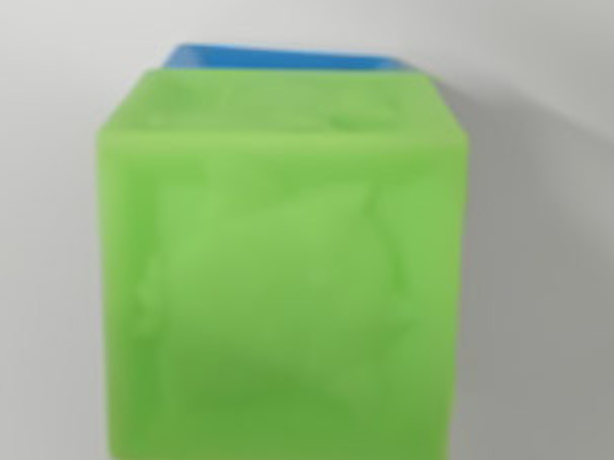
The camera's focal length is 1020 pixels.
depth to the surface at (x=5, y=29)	241 millimetres
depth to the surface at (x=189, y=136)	148 millimetres
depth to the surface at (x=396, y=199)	152 millimetres
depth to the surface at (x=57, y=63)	243 millimetres
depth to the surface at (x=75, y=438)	275 millimetres
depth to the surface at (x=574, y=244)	258 millimetres
